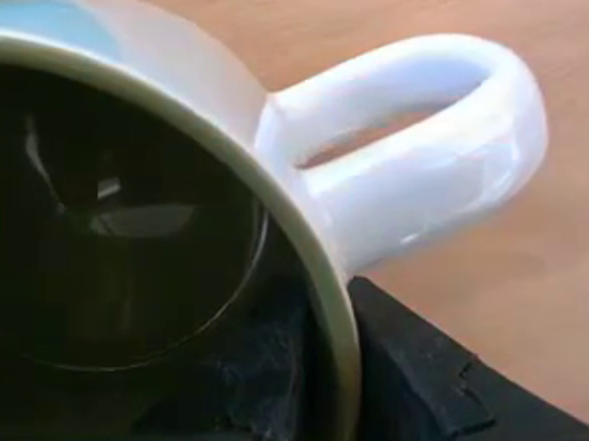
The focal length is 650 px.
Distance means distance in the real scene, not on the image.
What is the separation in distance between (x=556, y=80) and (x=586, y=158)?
0.077 feet

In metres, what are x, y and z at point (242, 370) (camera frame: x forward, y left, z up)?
(0.071, 0.006, -0.016)

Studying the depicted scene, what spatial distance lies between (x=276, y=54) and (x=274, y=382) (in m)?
0.104

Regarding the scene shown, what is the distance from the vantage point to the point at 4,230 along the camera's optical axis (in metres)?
0.144

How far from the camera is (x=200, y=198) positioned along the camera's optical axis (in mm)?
146

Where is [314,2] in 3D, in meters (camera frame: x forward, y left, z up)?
(0.153, -0.005, 0.052)

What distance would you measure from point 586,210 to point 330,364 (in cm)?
12.2

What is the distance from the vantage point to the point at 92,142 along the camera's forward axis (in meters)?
0.142

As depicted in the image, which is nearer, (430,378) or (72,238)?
(430,378)

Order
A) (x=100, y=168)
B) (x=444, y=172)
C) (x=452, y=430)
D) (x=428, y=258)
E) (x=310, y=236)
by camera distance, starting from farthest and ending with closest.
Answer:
(x=428, y=258) > (x=100, y=168) > (x=444, y=172) > (x=310, y=236) > (x=452, y=430)

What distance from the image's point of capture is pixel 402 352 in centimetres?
7.7

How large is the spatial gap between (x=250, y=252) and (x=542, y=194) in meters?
0.083

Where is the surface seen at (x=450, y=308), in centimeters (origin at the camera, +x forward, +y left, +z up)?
(18.5, -4.3, -2.4)

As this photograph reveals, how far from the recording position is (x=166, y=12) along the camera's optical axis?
14.3 centimetres

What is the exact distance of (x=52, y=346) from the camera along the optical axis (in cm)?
15.0

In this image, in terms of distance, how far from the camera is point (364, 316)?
88 mm

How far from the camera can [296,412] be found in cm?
7.0

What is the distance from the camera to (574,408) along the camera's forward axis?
0.202 m

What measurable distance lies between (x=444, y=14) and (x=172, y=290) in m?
0.093

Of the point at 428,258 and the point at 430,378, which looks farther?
the point at 428,258

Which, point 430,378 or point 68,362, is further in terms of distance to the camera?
point 68,362

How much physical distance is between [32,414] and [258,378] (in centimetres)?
9.0

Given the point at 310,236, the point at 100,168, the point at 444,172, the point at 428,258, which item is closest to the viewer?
the point at 310,236
